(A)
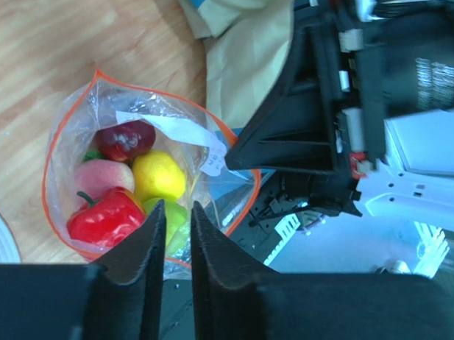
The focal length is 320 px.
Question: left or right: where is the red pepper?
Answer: left

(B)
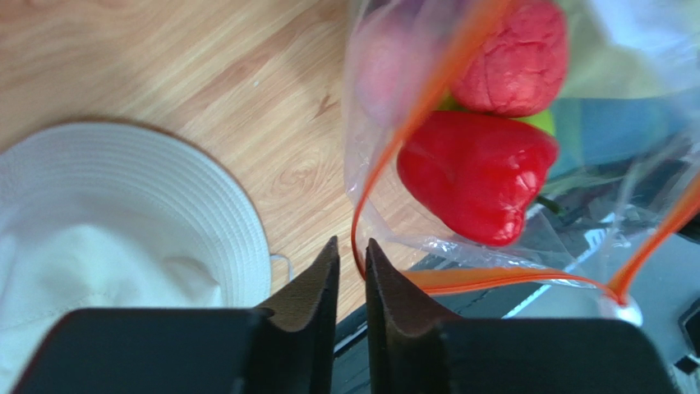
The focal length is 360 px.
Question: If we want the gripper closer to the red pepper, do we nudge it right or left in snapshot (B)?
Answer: right

